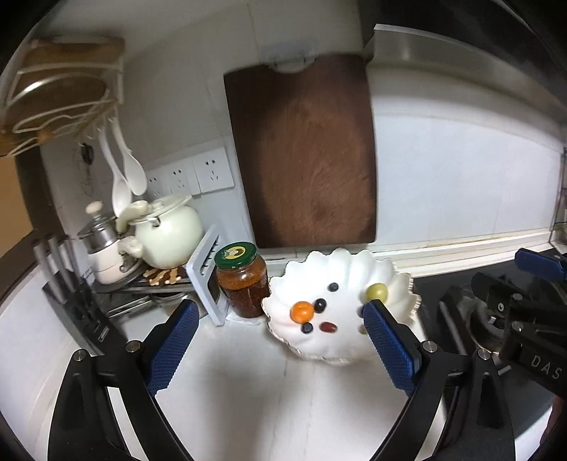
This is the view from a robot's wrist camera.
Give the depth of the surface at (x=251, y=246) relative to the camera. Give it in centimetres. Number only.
41
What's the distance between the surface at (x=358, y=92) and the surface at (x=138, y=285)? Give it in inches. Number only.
23
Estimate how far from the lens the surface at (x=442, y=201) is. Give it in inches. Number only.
16
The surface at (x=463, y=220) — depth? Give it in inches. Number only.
16
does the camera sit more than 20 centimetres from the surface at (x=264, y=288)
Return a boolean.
True
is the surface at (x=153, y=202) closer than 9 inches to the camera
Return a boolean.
False
